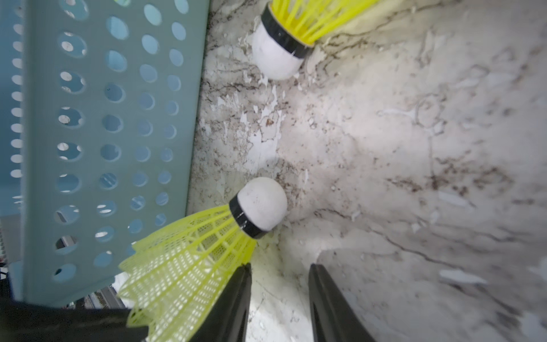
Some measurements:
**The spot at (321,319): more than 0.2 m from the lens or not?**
No.

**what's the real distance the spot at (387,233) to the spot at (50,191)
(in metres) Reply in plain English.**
Approximately 0.151 m.

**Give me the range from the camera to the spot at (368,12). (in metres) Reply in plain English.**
0.084 m or so.

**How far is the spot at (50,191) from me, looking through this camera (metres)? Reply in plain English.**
Its depth is about 0.087 m.

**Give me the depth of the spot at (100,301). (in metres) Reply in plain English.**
About 0.279 m.

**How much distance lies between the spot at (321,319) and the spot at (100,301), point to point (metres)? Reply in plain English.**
I get 0.363 m.

